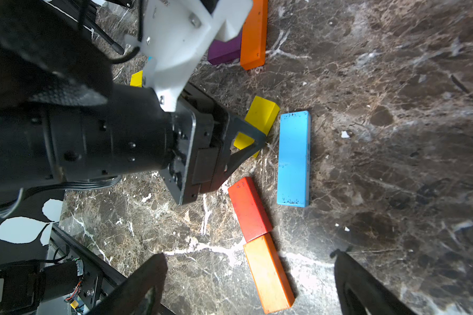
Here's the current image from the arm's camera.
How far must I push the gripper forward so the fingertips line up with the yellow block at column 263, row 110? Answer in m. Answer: 0.138 metres
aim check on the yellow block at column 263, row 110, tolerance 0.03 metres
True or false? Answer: False
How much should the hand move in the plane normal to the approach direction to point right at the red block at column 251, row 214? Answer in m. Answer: Right by 0.004 metres / down by 0.046 metres
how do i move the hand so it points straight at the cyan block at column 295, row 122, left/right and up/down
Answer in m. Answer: Right by 0.047 metres / up by 0.040 metres
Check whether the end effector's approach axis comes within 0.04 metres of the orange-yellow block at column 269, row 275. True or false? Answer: False
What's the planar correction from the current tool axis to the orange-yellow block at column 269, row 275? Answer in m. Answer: Right by 0.021 metres / down by 0.082 metres
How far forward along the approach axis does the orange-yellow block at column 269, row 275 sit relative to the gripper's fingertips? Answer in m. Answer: 0.045 metres
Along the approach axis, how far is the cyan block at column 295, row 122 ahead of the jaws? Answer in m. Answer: 0.112 metres
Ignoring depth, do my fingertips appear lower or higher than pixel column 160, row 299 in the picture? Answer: Higher
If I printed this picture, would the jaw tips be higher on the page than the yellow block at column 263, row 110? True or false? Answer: False
